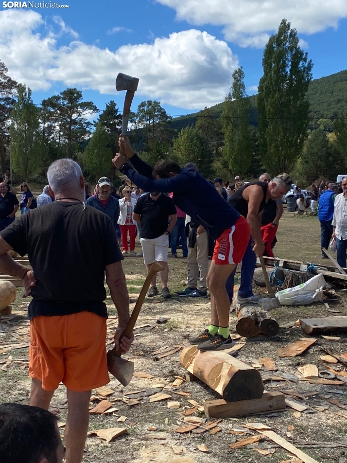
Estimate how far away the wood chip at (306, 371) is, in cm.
500.4
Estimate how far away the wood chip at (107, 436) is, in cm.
369.7
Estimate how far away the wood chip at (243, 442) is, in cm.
354.9
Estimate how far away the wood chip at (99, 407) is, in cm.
420.7
